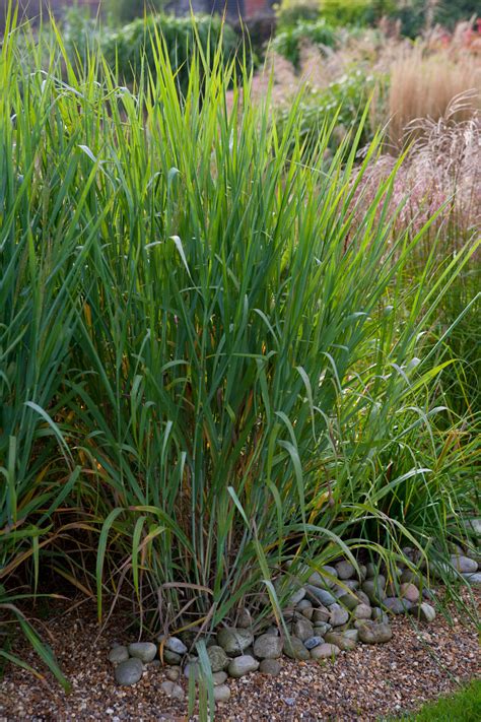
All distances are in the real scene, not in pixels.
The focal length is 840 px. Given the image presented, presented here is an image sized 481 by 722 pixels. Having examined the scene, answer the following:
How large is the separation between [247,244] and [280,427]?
419 mm

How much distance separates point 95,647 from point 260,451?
662mm

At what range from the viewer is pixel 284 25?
15.2 meters

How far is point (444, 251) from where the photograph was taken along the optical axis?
3461 mm

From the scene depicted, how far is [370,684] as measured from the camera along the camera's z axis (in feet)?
6.99

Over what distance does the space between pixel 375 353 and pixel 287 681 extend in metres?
1.16

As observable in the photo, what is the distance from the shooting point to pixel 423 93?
6.75 meters

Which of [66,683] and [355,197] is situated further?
[355,197]

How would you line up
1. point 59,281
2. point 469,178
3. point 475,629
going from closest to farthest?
point 59,281 < point 475,629 < point 469,178

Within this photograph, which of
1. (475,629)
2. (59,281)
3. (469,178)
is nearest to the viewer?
(59,281)

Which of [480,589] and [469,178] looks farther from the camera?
[469,178]

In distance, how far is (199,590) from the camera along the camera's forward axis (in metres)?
2.05

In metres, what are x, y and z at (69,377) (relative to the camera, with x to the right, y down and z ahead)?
(-0.41, 0.04, 2.02)

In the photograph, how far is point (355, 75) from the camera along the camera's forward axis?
8719mm

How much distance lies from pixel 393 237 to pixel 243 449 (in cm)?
195

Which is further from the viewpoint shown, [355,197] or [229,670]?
[355,197]

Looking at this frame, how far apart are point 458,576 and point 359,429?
1.78 feet

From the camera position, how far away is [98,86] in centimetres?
212

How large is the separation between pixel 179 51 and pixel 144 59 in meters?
9.95

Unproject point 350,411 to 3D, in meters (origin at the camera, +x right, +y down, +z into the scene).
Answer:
(0.28, 0.13, 2.16)

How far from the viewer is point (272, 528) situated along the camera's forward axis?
6.86 ft

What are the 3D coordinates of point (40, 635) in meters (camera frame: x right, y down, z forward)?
(-0.51, 0.70, 2.13)

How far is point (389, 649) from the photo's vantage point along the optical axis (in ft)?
7.48
